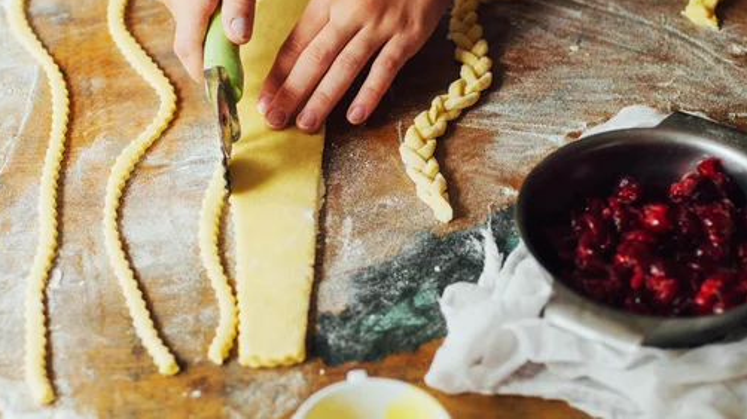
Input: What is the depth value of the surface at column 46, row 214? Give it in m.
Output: Approximately 1.024m.
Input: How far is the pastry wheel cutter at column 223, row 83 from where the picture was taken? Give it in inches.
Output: Approximately 40.6in.
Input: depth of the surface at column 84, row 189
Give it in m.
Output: Approximately 1.052m.
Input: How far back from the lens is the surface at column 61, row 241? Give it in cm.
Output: Approximately 101.5cm.
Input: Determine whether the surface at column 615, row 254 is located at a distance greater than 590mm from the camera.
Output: Yes.
